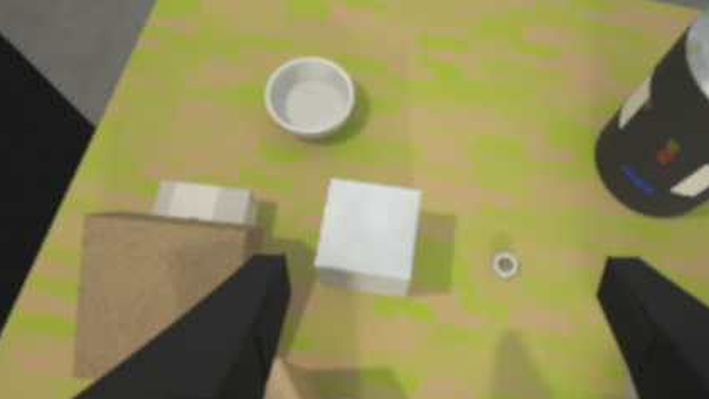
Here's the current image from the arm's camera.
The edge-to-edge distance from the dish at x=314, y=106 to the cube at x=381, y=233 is 4.3 cm.
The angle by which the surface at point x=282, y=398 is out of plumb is 90 degrees.
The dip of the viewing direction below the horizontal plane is 68 degrees.
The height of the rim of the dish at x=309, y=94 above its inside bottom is 1.5 cm.
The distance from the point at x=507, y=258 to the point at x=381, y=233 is 8.4 cm.
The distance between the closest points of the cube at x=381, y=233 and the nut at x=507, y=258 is 4.8 cm.
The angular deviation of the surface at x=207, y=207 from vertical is 90 degrees.
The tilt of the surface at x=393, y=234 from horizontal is 0 degrees.
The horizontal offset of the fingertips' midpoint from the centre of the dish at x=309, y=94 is 15.7 cm.
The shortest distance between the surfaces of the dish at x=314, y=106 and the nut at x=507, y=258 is 12.0 cm.
